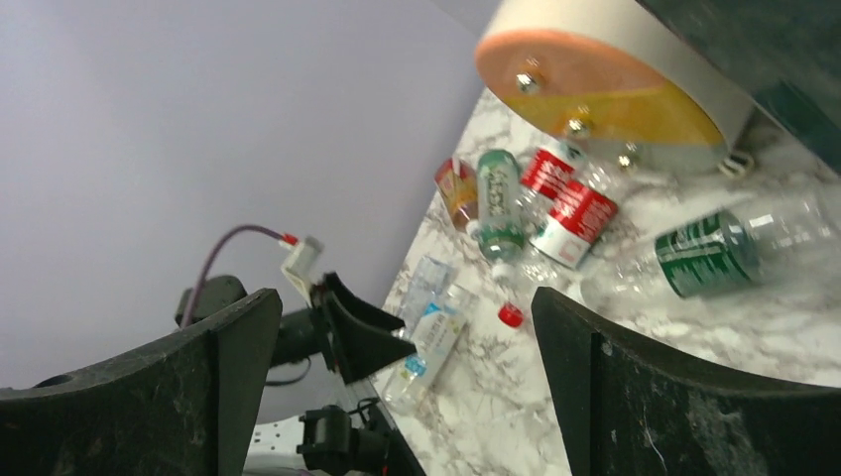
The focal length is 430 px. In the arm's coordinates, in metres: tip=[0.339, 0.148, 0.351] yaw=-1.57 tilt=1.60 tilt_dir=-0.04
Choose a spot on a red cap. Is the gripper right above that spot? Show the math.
Red cap: pixel (509, 314)
Going straight down, the gripper lands at: (795, 458)
Error right in the image ≈ -0.196 m
Error up in the image ≈ 0.205 m
Image right, in the arm's axes = (cos(yaw), sin(yaw)) = (cos(-1.57), sin(-1.57)) = (0.001, -1.000)
Image up, in the arm's axes = (-sin(yaw), cos(yaw)) = (1.000, 0.001)
Move = error right * image right + error up * image up = -0.196 * (0.001, -1.000) + 0.205 * (1.000, 0.001) = (0.205, 0.196) m
New position = tip + move = (0.339, 0.148) + (0.205, 0.196) = (0.544, 0.344) m
Distance to move = sqrt(0.205^2 + 0.196^2) = 0.284 m
Lined up (within 0.02 m)? 0.284 >= 0.02, so no
